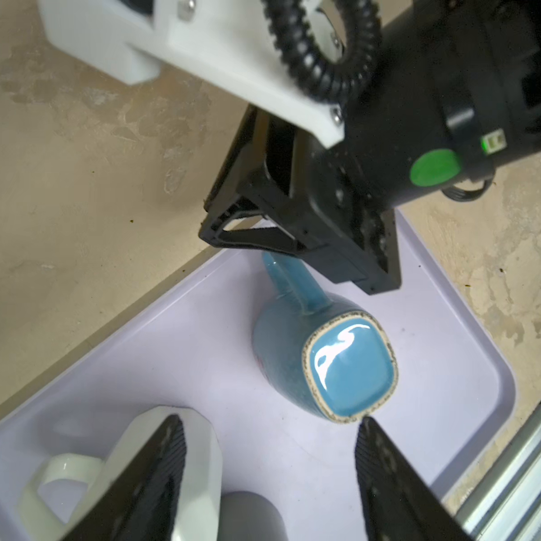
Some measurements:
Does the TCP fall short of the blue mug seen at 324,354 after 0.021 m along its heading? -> yep
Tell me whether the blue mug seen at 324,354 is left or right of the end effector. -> right
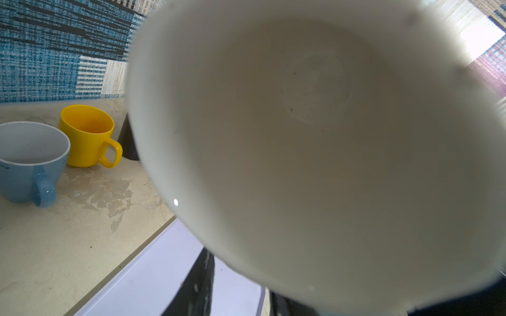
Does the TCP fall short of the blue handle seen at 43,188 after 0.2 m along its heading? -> nope
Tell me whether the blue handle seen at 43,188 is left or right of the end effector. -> left
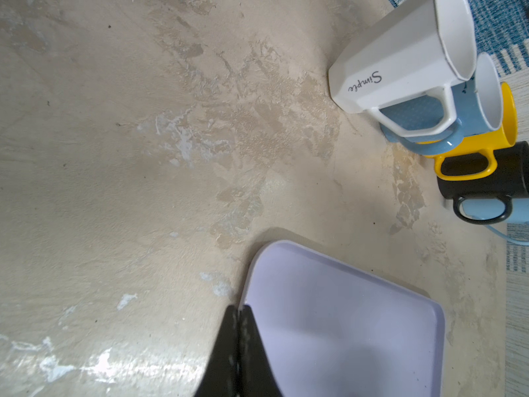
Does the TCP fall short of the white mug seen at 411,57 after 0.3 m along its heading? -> nope
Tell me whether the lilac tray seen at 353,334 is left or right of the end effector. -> right
